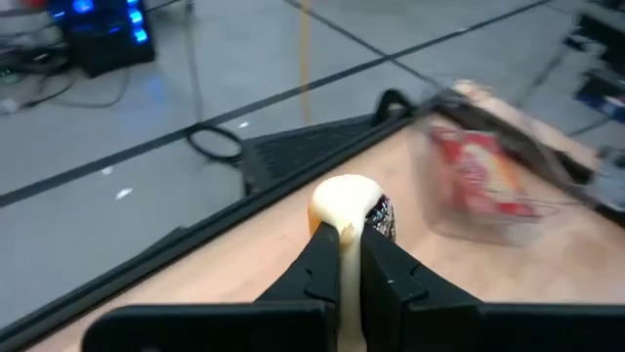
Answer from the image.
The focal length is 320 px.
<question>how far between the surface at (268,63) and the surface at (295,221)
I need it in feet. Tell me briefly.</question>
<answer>The 3D distance between the surface at (268,63) and the surface at (295,221) comes to 7.3 ft.</answer>
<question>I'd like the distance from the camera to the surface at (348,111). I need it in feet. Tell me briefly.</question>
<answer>Relative to the camera, the surface at (348,111) sits at a depth of 6.8 ft.</answer>
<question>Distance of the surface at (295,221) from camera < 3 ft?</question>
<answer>yes</answer>
